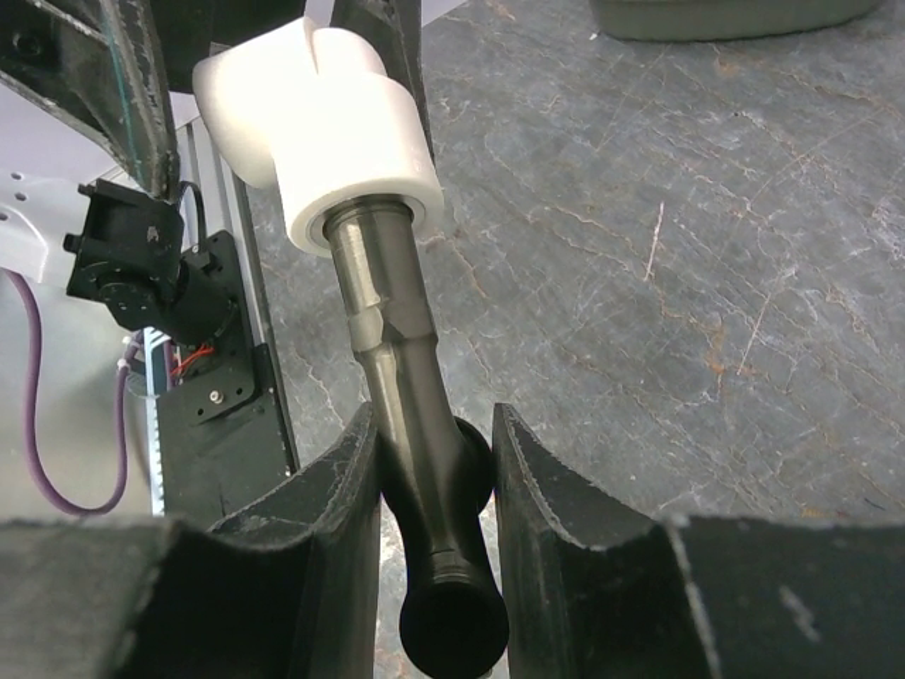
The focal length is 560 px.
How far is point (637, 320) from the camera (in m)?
0.38
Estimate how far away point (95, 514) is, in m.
0.47
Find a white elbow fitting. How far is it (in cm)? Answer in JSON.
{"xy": [316, 122], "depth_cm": 12.3}
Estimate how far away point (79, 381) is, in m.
0.55
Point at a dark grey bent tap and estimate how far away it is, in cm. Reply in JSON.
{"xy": [410, 412], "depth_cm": 11.5}
